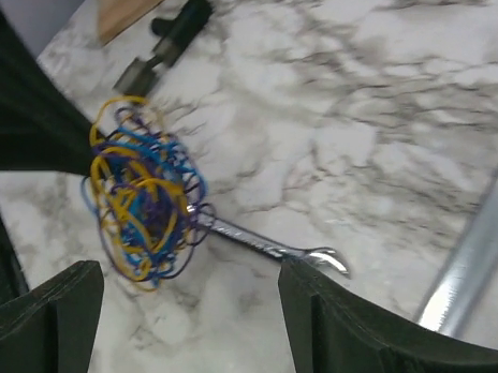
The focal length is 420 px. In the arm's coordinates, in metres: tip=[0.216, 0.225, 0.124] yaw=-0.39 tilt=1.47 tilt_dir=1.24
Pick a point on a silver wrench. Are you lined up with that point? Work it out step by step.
Silver wrench: at (459, 283)
Spot straight below the gripper: (302, 344)
Gap right in the image ≈ 0.082 m
Gap up in the image ≈ 0.013 m
Image right, in the arm's axes = (cos(yaw), sin(yaw)) = (cos(-0.39), sin(-0.39)) = (0.925, -0.380)
Image up, in the arm's axes = (-sin(yaw), cos(yaw)) = (0.380, 0.925)
Move = gap right × image right + gap up × image up = 0.082 × (0.925, -0.380) + 0.013 × (0.380, 0.925) = (0.081, -0.019) m
Target = tip + move = (0.216, 0.225) + (0.081, -0.019) = (0.297, 0.206) m
Length of the move = √(0.081² + (-0.019)²) = 0.083 m
Lined up (within 0.02 m)? 0.083 ≥ 0.02, so no
